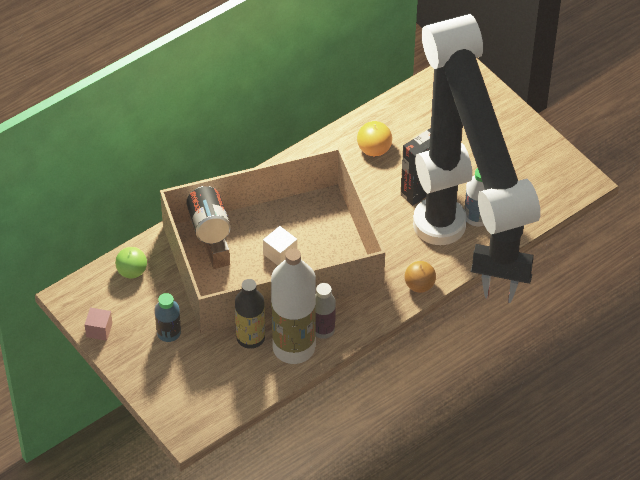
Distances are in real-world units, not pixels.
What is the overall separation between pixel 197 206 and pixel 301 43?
57.1 centimetres

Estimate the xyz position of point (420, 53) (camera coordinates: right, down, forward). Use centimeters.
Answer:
(28.8, -53.4, 612.7)

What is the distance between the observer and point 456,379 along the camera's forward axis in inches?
213.83

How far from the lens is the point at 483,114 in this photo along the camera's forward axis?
4.11 metres

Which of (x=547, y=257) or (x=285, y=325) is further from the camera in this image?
(x=547, y=257)

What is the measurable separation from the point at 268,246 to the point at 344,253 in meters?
0.17

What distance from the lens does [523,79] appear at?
230.45 inches

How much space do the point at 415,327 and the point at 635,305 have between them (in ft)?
1.91

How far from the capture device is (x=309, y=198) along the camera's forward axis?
183.05 inches

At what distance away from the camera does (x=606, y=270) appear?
5.65m

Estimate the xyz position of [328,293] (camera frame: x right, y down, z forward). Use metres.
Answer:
(0.017, 0.108, 4.321)

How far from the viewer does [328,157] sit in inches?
180.79

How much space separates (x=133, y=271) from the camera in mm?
4477

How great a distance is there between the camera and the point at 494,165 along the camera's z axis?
4.09m

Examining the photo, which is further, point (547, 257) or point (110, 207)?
point (547, 257)

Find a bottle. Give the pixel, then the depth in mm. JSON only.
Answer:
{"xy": [293, 309], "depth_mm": 4235}

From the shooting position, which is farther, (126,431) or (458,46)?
(126,431)

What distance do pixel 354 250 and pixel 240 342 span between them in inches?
13.46
